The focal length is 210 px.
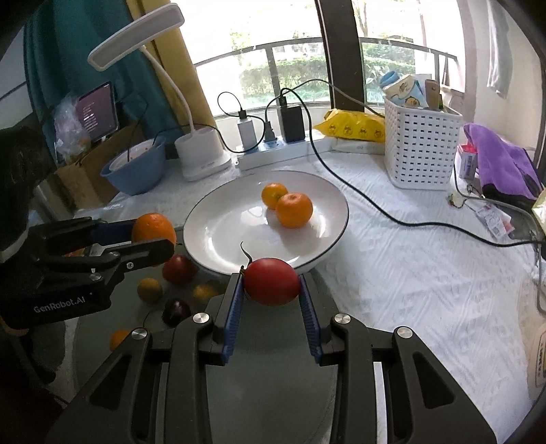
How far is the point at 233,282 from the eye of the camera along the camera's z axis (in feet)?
0.352

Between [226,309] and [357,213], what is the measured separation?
0.199 meters

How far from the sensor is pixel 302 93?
1622 millimetres

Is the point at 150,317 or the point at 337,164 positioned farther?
the point at 337,164

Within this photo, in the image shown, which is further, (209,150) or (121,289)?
(209,150)

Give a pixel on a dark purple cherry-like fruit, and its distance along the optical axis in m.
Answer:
(175, 309), 0.155 m

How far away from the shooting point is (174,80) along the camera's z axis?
1.059ft

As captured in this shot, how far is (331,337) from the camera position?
0.073 meters

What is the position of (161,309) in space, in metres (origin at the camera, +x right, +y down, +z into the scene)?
(-0.112, 0.088, 0.179)

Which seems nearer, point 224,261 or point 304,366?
point 304,366

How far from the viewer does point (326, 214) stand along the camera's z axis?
22.5cm

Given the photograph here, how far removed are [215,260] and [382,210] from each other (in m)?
0.190

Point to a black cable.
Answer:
[392, 218]

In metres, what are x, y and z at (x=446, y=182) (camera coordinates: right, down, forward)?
(0.247, -0.057, 0.222)

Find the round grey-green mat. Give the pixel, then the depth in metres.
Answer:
(270, 383), 0.119 metres

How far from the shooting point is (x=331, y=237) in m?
0.185

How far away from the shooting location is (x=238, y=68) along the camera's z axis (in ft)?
4.809

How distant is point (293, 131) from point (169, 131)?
0.305m

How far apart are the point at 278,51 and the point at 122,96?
147.8 cm

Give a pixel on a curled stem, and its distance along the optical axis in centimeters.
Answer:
(246, 254), 20.9 centimeters

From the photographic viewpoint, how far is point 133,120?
1.500 feet
